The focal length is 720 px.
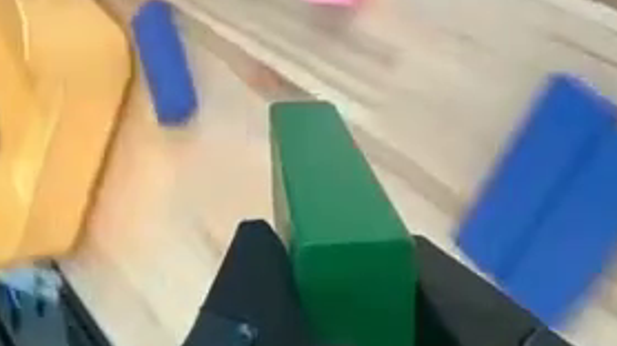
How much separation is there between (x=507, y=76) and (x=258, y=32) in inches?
6.16

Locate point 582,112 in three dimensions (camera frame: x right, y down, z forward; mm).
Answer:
(93, -21, 240)

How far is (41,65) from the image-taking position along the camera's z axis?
0.421 m

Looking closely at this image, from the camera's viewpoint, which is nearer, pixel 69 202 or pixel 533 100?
pixel 533 100

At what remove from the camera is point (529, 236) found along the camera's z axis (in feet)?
0.832

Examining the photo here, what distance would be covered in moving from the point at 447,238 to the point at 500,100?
0.060 meters

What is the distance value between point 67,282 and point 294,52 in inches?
11.32

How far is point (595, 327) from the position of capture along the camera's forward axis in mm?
250

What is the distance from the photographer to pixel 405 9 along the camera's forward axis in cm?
31.2

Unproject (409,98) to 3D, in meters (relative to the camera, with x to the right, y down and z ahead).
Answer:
(0.044, -0.032, 0.310)

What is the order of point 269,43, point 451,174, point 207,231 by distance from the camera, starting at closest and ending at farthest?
point 451,174
point 269,43
point 207,231

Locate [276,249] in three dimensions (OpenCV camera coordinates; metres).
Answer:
(-0.004, 0.010, 0.100)

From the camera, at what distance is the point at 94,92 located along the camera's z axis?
456mm

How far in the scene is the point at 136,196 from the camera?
1.562 ft

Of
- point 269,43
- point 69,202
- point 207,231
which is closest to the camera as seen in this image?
point 269,43

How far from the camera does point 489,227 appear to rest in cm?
26.5

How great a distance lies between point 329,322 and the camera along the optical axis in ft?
0.306

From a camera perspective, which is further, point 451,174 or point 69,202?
point 69,202

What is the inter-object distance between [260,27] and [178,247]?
5.69 inches

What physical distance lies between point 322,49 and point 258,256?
0.262 metres

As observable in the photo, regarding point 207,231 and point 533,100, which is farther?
point 207,231

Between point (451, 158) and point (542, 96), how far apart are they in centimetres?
5.4

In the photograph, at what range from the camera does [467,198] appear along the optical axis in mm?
289
